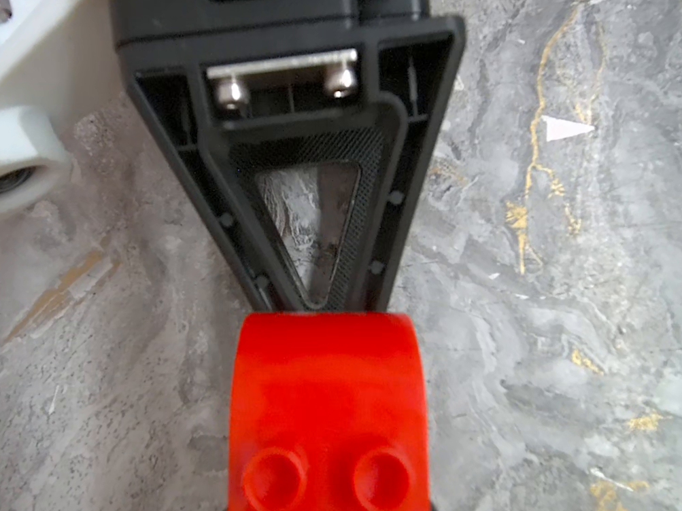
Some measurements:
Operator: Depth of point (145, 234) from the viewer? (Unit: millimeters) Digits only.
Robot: 176
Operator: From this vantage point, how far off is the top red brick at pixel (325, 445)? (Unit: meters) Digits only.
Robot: 0.073
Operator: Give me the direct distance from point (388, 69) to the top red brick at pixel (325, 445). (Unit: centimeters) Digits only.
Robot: 7.2
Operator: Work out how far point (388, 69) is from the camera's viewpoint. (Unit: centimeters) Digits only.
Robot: 9.9
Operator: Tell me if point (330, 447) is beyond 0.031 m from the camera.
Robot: Yes.
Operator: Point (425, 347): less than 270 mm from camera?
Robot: Yes.
